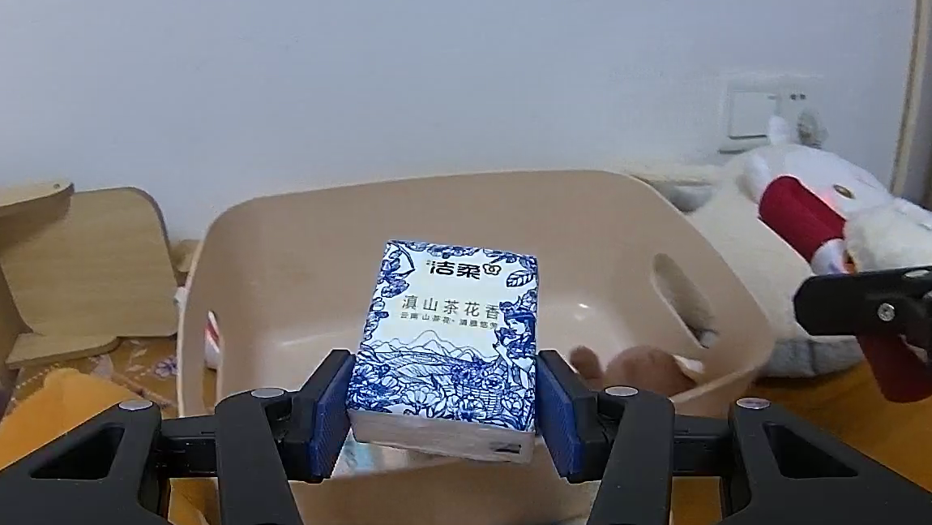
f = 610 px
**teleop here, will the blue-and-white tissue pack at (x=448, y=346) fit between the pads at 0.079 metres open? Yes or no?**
yes

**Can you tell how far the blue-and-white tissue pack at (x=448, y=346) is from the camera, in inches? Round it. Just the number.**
6

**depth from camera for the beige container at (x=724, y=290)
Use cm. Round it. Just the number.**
33

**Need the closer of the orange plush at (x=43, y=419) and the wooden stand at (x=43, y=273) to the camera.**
orange plush

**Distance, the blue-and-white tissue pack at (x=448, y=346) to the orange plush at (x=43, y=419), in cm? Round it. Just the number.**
24

